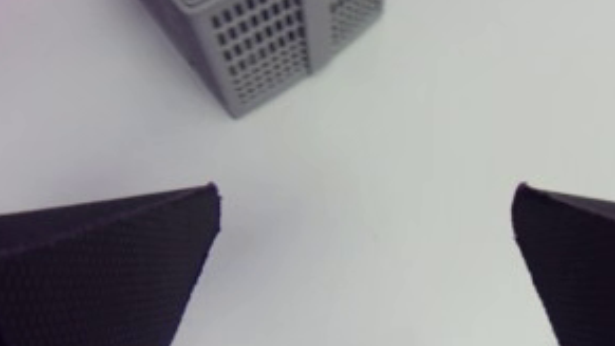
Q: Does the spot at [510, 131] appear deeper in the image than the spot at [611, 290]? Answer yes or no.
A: yes
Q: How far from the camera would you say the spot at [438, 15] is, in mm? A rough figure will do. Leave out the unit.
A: 353
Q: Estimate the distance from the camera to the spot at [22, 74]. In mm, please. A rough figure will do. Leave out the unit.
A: 373
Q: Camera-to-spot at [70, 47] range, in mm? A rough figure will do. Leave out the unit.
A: 378
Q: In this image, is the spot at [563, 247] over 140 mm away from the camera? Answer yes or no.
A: no
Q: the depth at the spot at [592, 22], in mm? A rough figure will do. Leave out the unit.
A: 336
